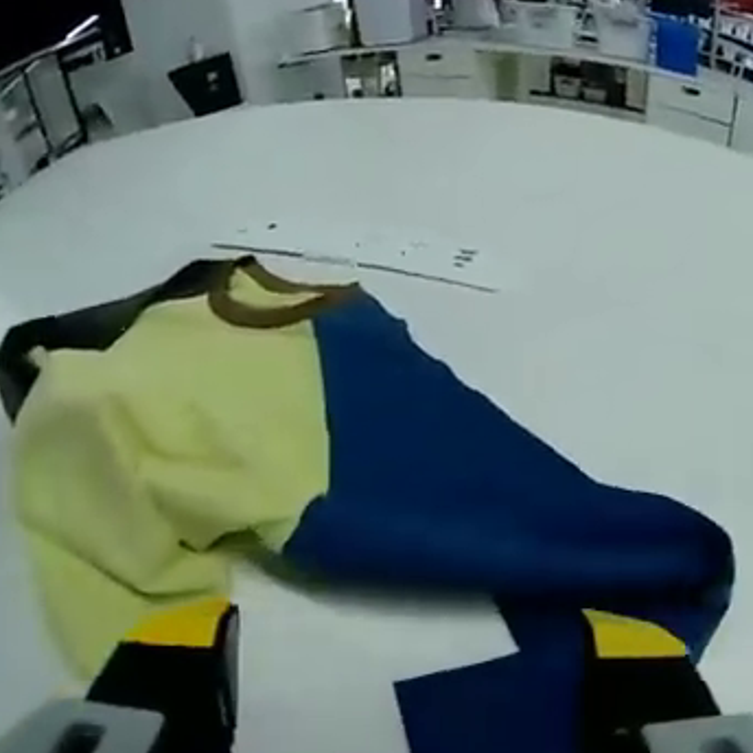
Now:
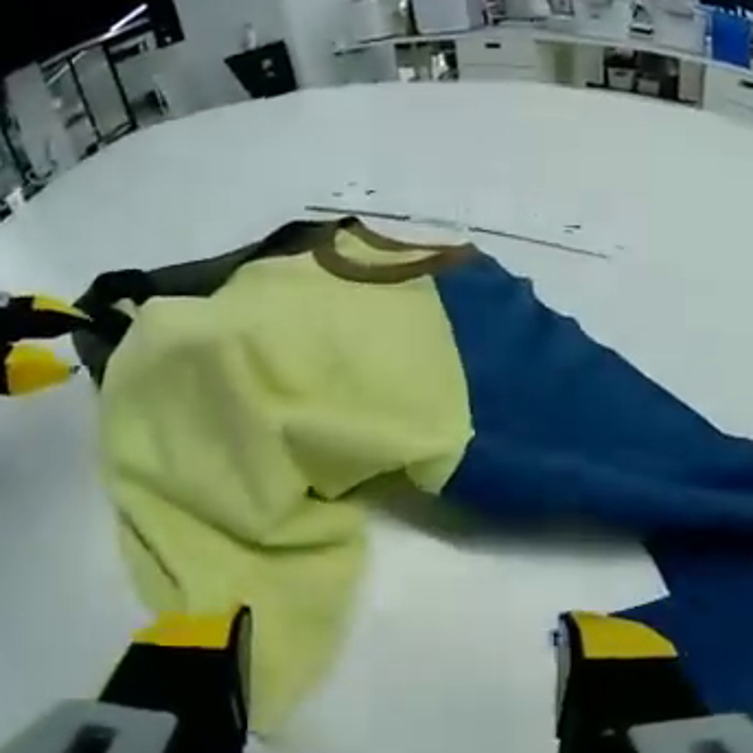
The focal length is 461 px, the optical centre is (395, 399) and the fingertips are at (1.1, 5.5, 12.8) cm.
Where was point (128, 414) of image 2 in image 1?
[31, 463]
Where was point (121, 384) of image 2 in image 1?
[27, 432]
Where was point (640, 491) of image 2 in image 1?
[490, 547]
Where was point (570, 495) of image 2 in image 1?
[415, 553]
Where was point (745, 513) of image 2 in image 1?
[607, 569]
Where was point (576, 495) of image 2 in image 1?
[421, 553]
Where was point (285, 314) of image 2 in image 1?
[175, 361]
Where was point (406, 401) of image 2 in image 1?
[267, 456]
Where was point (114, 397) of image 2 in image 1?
[22, 444]
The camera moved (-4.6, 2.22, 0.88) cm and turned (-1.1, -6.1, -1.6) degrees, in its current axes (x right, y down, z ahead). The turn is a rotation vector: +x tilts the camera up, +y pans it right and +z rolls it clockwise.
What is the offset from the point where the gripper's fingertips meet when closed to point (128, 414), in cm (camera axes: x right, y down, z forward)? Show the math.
In image 1: (31, 463)
Lens distortion: too large to triangulate
Depth by eye ≈ 21.6 cm
Right of the camera ≈ -14.2 cm
Down from the camera ≈ 0.8 cm
From the fingertips = (right, down, depth) − fingertips = (-14.2, 0.8, 21.6) − (1.1, 5.5, 12.8) = (-15.3, -4.7, 8.8) cm
Between the fingers? no
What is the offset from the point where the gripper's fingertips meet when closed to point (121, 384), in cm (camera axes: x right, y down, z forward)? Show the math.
In image 1: (27, 432)
Lens distortion: too large to triangulate
Depth by eye ≈ 22.2 cm
Right of the camera ≈ -15.1 cm
Down from the camera ≈ -0.9 cm
From the fingertips = (right, down, depth) − fingertips = (-15.1, -0.9, 22.2) − (1.1, 5.5, 12.8) = (-16.2, -6.4, 9.4) cm
Between the fingers? no
